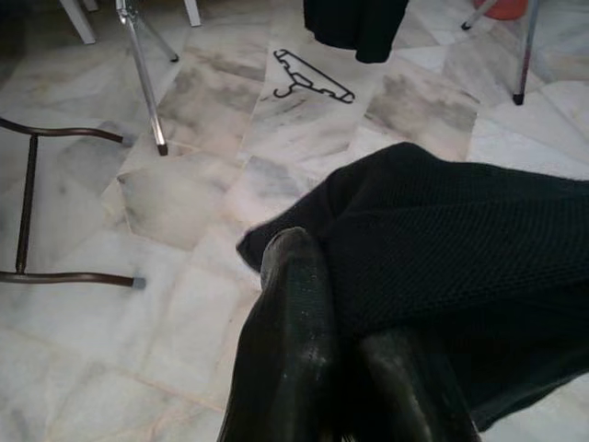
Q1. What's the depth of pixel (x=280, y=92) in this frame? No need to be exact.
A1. 111 cm, roughly.

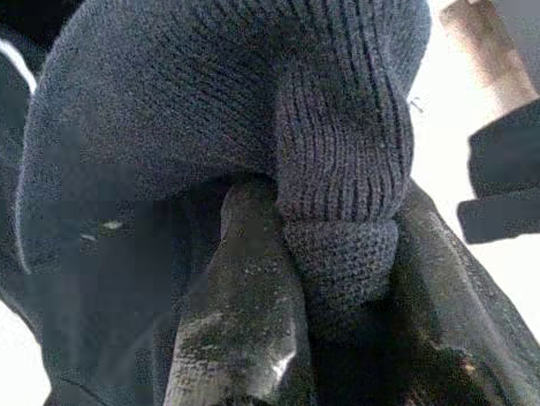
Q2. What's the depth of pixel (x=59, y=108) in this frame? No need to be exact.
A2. 8 cm, roughly.

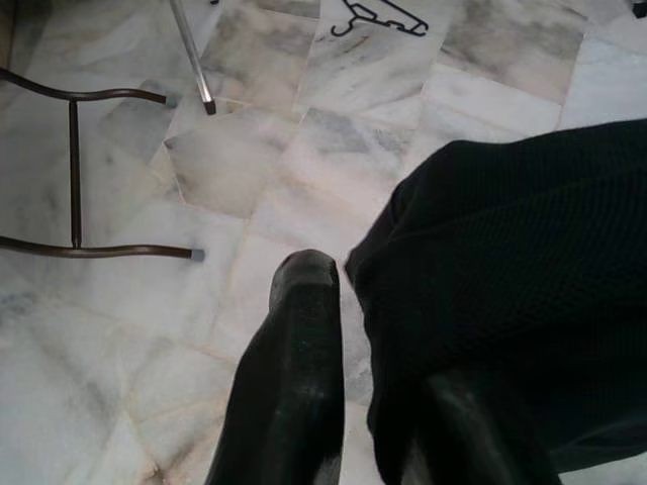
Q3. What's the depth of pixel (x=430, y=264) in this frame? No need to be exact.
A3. 7 cm, roughly.

